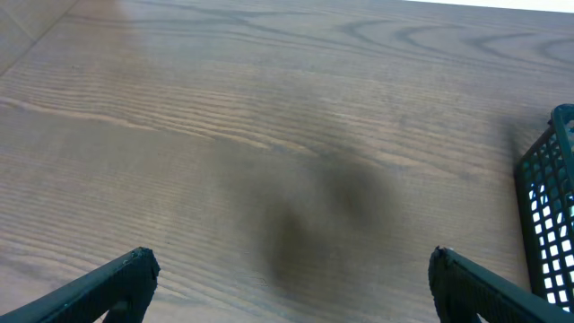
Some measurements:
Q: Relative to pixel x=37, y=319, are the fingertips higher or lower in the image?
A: Higher.
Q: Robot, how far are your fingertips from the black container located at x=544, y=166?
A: 0.301m.
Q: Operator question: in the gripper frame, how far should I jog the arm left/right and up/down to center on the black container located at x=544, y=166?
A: Right by 0.242m, down by 0.051m.
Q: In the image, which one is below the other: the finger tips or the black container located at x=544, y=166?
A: The finger tips.
